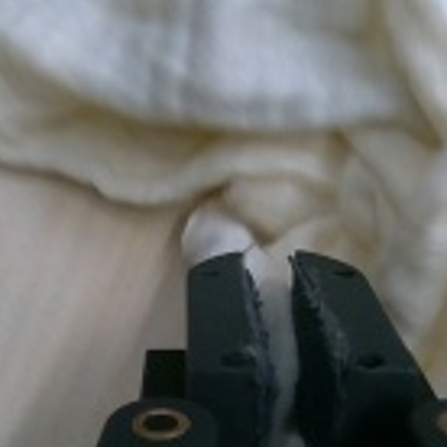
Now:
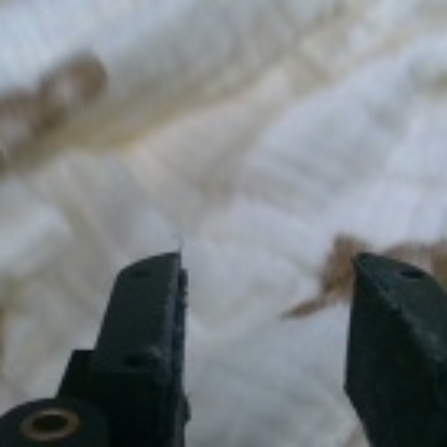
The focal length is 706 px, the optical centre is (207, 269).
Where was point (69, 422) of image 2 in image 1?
on the gripper
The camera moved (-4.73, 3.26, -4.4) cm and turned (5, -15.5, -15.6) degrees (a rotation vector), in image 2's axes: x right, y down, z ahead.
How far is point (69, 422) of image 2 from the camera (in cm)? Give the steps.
Match in image 1: it moves with the camera, so can't triangulate
Estimated depth ≈ 6.9 cm
